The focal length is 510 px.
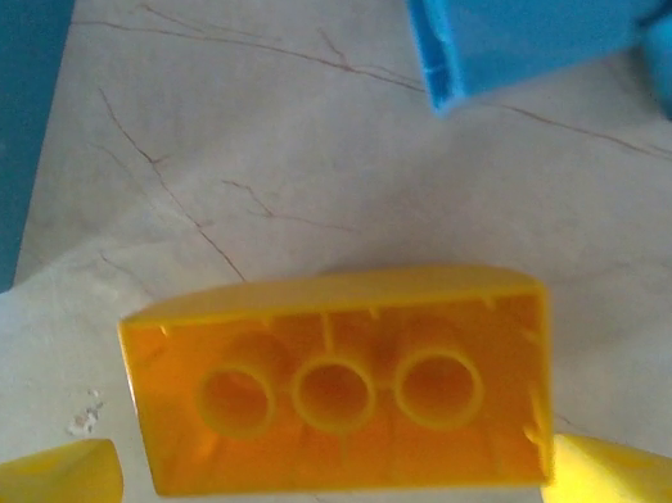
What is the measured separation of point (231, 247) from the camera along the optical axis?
97 millimetres

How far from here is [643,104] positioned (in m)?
0.085

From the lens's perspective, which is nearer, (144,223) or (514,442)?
(514,442)

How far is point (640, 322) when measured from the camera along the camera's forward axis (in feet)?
0.300

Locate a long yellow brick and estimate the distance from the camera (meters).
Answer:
(341, 381), 0.081 meters

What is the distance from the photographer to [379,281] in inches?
3.30

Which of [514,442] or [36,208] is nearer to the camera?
[514,442]

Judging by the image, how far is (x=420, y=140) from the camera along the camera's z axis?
8.9cm

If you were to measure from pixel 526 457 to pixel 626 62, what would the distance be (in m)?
0.065

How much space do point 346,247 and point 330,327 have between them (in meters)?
0.021

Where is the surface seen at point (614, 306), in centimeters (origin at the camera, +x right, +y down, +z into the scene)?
(5.0, 1.0, 9.1)

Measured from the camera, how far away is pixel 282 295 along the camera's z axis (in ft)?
0.270

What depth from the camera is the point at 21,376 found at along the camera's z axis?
10.7 centimetres

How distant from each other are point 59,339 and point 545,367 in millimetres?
94

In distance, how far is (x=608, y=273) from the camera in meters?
0.091

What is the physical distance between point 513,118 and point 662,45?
22mm

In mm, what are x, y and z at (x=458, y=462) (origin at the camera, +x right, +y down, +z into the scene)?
(19, 33, 78)
